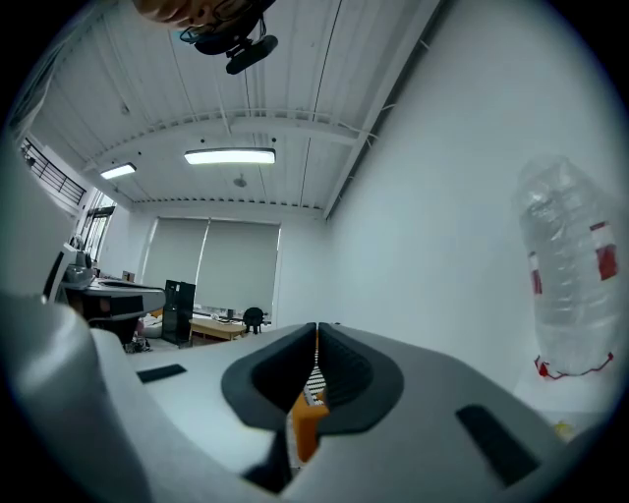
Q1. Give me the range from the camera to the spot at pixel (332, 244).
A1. 122.0 inches

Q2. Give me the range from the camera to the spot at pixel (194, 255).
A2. 115.9 inches

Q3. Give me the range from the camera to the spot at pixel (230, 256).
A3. 121.7 inches

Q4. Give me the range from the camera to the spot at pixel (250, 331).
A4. 102.5 inches

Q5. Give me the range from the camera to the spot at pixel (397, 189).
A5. 43.5 inches

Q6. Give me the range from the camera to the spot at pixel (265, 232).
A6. 132.3 inches

